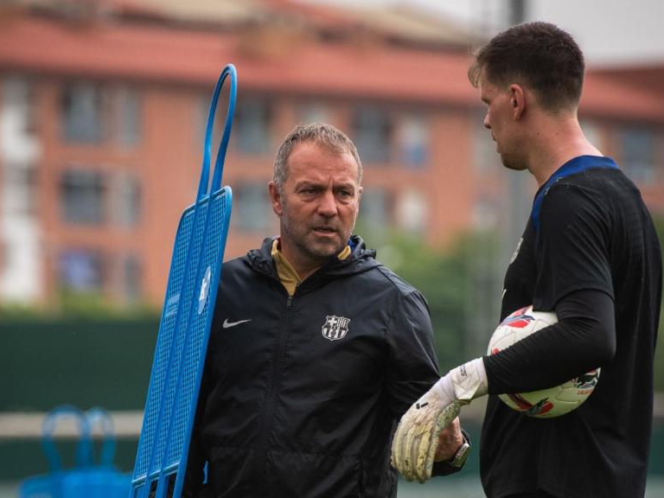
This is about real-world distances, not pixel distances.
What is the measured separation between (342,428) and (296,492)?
220 mm

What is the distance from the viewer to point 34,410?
66800 millimetres

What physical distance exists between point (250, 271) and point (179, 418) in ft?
2.13

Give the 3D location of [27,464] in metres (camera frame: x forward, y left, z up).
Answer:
(47.01, 5.12, -3.62)

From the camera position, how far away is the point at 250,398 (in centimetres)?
760

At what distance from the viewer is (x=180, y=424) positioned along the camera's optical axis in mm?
7531

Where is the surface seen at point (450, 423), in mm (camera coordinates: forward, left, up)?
(6808, -287, -423)

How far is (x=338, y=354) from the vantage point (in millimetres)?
7548

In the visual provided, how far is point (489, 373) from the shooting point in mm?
6438

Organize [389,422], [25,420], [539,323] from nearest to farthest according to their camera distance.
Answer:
[539,323], [389,422], [25,420]

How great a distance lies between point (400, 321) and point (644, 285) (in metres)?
1.11

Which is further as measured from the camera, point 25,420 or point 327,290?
point 25,420

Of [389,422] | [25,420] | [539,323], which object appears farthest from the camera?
[25,420]

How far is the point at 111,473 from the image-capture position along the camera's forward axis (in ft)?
45.6

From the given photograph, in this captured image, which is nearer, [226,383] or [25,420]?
[226,383]

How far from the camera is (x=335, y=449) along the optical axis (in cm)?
743

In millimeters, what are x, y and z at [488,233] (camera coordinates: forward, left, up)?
(59916, -3353, 342)

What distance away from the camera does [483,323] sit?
1419 inches

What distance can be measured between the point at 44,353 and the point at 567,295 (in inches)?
2301

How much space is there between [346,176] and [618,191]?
1.27m

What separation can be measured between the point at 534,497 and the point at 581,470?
17 cm

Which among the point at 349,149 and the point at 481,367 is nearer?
the point at 481,367

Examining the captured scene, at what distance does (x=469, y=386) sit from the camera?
6.46 metres
